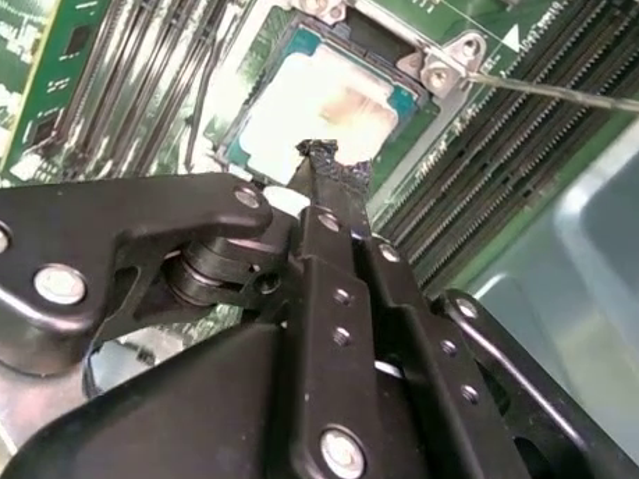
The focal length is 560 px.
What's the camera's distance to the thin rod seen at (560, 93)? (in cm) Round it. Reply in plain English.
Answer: Close to 14 centimeters.
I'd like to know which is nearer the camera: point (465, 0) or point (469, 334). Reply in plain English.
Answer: Should be point (469, 334).
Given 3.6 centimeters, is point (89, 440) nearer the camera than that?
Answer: no
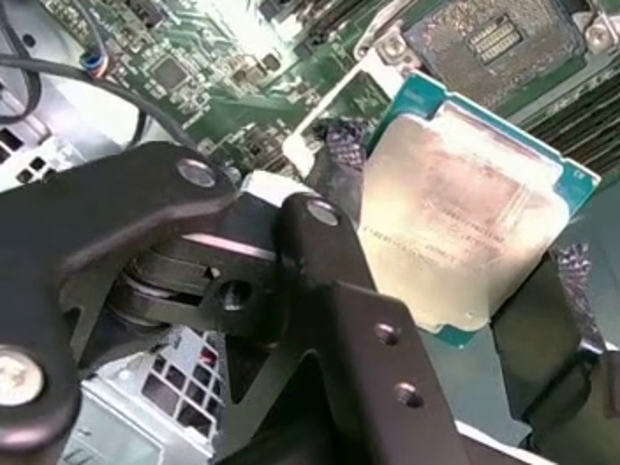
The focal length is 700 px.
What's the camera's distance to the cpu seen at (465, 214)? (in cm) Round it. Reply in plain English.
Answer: Close to 14 centimeters.
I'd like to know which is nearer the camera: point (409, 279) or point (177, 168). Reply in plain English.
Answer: Should be point (177, 168).
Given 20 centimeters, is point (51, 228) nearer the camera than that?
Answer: yes
